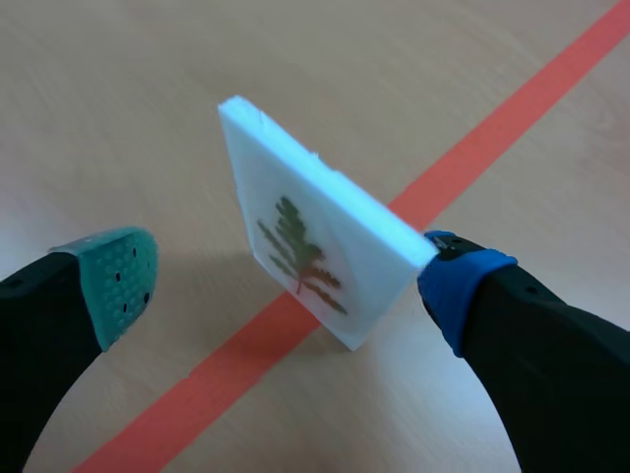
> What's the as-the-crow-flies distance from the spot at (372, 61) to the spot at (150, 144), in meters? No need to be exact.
~0.14 m
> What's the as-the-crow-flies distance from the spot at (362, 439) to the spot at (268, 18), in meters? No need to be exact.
~0.24 m
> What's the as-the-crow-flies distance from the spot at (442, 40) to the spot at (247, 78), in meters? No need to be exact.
~0.13 m
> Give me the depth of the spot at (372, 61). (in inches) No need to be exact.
~9 in
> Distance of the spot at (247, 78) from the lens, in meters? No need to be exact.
~0.22 m
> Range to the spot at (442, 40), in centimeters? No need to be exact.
~24 cm
